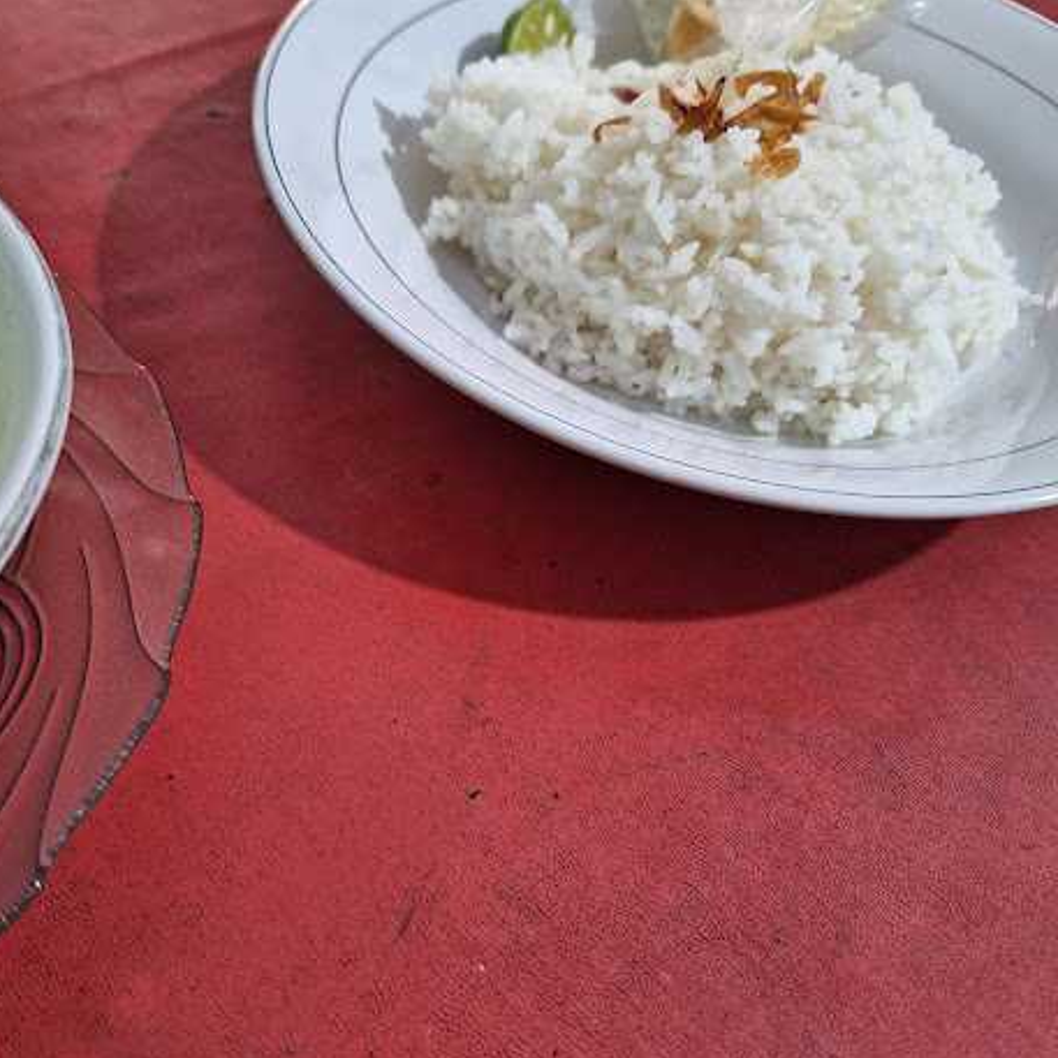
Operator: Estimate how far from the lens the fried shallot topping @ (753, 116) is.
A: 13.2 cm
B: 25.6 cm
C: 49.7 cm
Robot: C
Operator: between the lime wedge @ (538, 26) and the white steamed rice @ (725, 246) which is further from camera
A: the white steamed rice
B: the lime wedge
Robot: B
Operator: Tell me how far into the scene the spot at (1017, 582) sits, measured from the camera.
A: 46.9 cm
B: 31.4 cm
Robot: A
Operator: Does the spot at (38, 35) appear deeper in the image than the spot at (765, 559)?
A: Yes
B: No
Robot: A
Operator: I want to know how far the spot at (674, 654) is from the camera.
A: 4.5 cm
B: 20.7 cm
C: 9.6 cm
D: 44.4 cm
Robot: D
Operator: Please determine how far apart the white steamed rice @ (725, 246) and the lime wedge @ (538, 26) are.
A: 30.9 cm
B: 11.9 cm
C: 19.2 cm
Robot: B
